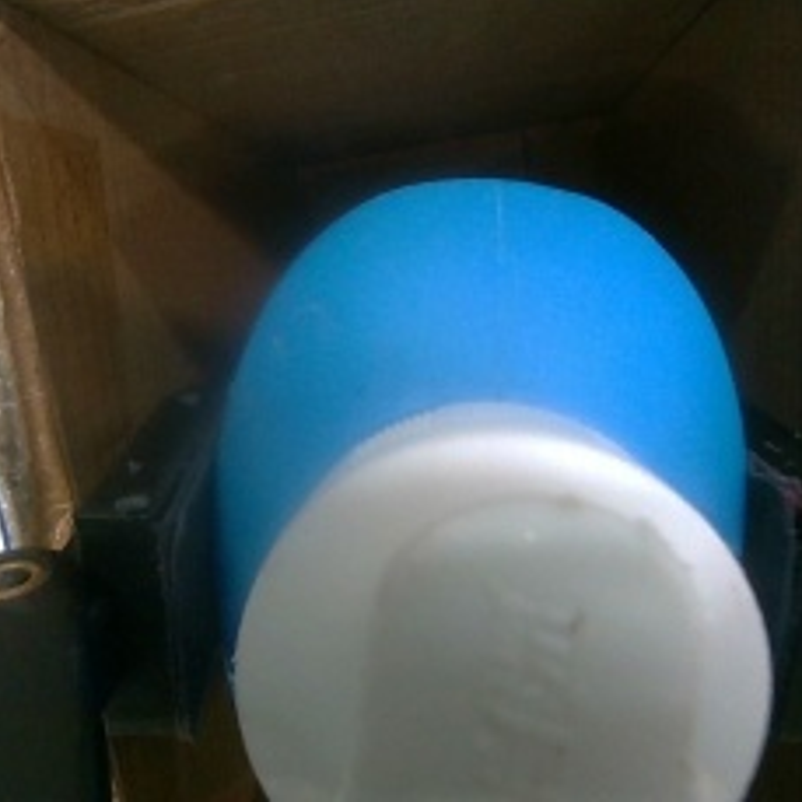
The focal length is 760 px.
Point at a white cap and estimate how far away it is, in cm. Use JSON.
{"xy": [502, 649], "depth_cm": 5.7}
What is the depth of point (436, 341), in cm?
7.4
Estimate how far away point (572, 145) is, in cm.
22.1
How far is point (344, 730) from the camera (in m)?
0.059
